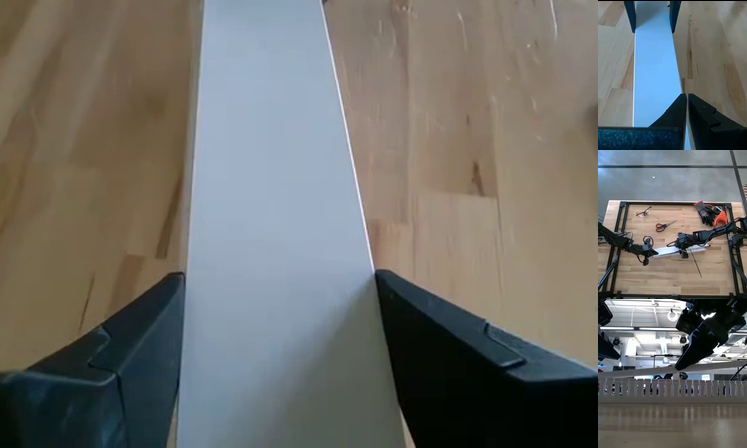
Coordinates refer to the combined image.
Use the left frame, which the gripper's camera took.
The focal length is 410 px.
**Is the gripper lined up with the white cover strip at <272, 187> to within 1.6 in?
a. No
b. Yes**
b.

